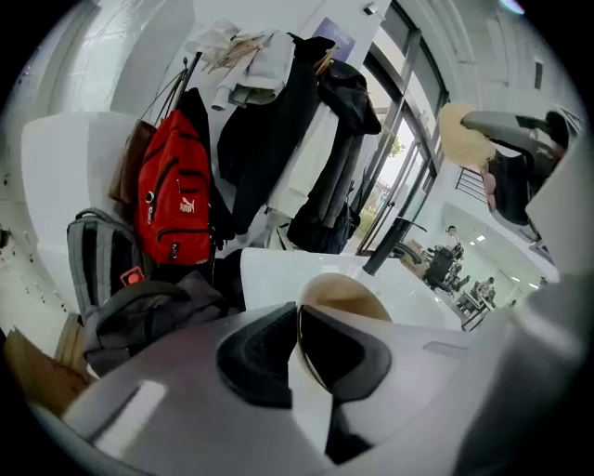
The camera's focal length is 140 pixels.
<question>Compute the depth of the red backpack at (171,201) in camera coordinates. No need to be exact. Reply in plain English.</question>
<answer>About 336 millimeters.</answer>
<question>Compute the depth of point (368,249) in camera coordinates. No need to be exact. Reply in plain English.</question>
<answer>About 2778 millimeters.</answer>
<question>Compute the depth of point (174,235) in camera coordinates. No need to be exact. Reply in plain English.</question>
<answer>About 360 millimeters.</answer>
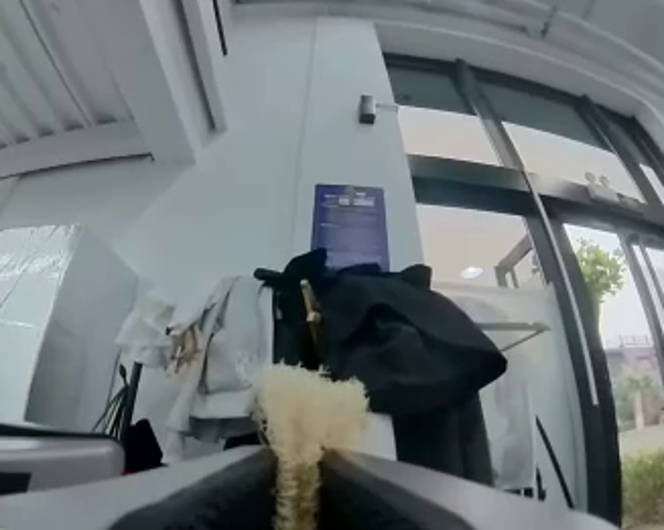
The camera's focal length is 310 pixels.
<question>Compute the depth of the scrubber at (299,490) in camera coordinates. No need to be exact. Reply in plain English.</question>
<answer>About 88 millimeters.</answer>
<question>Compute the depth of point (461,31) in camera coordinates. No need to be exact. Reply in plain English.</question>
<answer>About 2812 millimeters.</answer>
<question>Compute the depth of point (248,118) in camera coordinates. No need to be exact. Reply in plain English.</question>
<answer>About 1654 millimeters.</answer>
